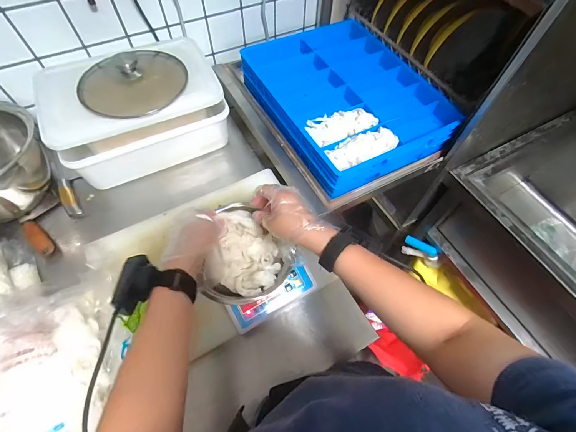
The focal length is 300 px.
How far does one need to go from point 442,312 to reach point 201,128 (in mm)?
648

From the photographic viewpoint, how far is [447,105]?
0.702 meters

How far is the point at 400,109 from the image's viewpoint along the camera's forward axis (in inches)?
30.96

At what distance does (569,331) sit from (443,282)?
14.87 inches

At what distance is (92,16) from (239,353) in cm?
86.1

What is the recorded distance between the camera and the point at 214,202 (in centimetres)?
68.2

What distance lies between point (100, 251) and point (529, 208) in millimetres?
1253

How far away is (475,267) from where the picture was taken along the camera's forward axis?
0.880 meters

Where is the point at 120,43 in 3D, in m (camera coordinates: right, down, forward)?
(-0.399, -0.412, 0.724)

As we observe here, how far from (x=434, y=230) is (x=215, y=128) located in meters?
0.705

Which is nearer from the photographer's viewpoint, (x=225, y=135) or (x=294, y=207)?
(x=294, y=207)

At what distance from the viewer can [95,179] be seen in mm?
692

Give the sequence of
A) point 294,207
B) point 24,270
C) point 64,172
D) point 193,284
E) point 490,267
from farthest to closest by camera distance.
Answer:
point 490,267 > point 64,172 > point 24,270 > point 294,207 > point 193,284

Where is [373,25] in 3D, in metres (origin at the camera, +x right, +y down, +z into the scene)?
(0.243, -0.540, 0.855)

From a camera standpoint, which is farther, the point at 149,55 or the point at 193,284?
the point at 149,55

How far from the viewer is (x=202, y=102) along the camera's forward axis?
0.682 metres

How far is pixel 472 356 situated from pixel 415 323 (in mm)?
61

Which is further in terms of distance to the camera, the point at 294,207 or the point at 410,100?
the point at 410,100

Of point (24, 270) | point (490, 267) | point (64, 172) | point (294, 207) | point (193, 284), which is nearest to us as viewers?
point (193, 284)

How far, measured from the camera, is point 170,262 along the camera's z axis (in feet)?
1.322

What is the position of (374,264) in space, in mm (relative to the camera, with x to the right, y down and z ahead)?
(111, 62, 391)

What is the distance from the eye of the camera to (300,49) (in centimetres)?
83.4

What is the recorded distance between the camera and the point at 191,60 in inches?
27.72
